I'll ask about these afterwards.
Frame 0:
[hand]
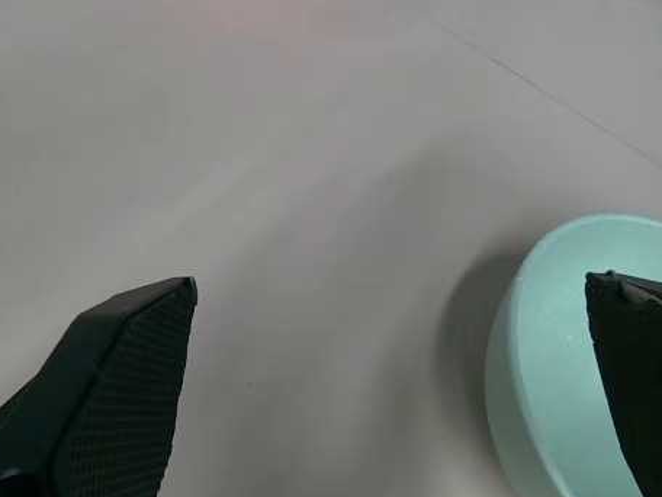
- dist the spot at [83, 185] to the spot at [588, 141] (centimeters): 27.3
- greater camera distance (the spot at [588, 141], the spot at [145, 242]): spot at [588, 141]
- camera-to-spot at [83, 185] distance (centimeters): 21.6
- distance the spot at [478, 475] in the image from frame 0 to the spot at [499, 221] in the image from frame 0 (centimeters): 11.9
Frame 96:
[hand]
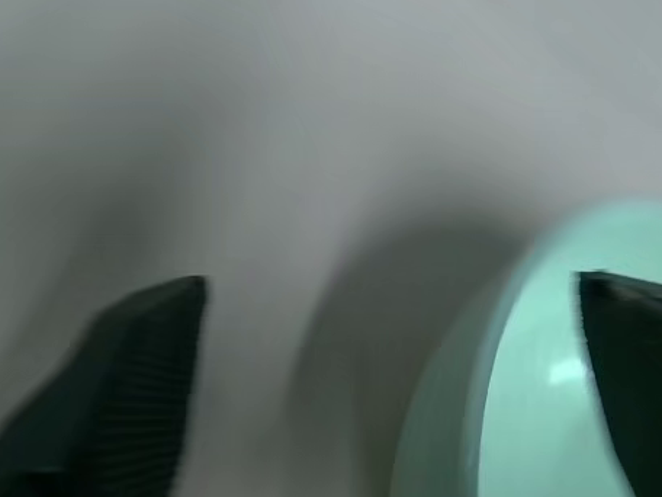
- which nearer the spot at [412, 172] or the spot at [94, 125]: spot at [94, 125]
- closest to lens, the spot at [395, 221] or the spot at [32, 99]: spot at [32, 99]
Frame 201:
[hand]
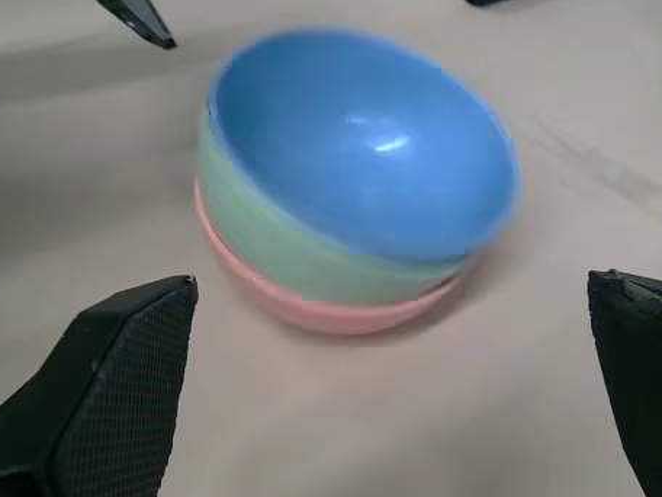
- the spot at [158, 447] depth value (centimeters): 8.3
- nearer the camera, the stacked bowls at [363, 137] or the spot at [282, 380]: spot at [282, 380]
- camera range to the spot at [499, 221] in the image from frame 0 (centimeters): 27.0
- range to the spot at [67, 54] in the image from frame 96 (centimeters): 14.4
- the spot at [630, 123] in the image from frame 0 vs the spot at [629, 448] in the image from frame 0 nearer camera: spot at [629, 448] in the image from frame 0
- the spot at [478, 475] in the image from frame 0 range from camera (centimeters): 20.0
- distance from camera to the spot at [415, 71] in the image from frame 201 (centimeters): 30.0
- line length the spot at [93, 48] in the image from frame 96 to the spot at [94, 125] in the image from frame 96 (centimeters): 2.4
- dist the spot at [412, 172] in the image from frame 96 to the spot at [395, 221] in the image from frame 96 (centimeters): 2.2
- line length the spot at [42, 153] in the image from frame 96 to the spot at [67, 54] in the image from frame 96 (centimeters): 3.0
